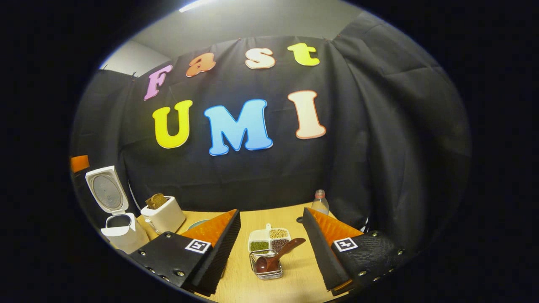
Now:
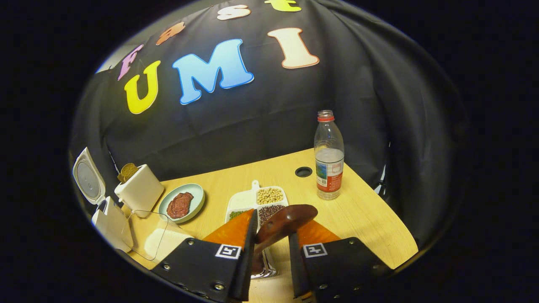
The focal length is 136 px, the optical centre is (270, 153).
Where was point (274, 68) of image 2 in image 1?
[290, 135]
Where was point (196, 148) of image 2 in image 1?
[219, 192]
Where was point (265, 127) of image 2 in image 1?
[277, 184]
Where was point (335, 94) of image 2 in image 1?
[334, 159]
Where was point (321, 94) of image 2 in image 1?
[323, 161]
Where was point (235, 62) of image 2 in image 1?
[259, 126]
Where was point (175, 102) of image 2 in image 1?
[204, 150]
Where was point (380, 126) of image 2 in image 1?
[367, 182]
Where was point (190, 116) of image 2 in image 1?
[216, 166]
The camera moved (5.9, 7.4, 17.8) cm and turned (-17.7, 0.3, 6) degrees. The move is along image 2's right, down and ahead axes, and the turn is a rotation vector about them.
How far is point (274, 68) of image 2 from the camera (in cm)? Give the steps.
In image 1: (290, 135)
Lens distortion: too large to triangulate
Depth: about 43.3 cm
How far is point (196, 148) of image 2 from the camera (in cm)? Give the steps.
In image 1: (219, 192)
Lens distortion: too large to triangulate
Depth: about 53.4 cm
